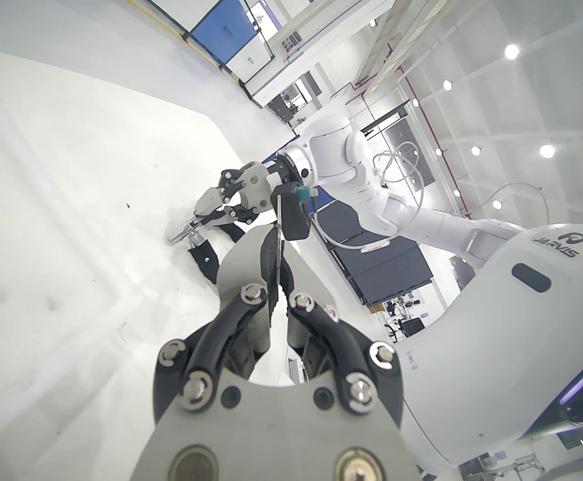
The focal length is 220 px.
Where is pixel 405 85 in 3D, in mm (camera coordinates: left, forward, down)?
(-3381, 5530, -4218)

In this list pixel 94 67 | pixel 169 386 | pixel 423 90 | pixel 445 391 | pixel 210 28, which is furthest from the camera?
pixel 423 90

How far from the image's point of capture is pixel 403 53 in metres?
4.360

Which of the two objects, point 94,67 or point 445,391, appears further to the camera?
point 94,67

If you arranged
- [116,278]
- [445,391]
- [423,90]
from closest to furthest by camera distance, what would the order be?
[116,278] → [445,391] → [423,90]

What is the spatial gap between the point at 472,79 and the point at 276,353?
18.594 ft

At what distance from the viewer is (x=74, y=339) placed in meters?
0.165

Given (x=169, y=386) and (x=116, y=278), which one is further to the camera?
(x=116, y=278)

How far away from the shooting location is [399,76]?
221.53 inches

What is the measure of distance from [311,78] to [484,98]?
13.367ft

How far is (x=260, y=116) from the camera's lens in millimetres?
5269

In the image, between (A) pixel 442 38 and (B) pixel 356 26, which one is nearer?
(A) pixel 442 38

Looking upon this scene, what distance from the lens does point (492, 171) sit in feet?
13.893

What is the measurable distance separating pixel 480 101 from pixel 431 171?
2.371 meters

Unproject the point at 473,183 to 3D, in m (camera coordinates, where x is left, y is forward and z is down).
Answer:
(-4.728, 5.021, -1.465)

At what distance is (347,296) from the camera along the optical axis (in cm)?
417.5

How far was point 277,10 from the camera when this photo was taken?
4328 millimetres

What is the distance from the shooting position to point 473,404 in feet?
0.950

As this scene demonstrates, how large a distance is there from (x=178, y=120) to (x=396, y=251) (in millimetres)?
4416

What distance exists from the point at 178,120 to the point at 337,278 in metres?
4.031

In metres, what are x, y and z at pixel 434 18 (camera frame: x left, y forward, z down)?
(-2.594, 3.198, -3.751)

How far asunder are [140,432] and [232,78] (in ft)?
19.765

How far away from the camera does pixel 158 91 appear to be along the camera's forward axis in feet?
6.216
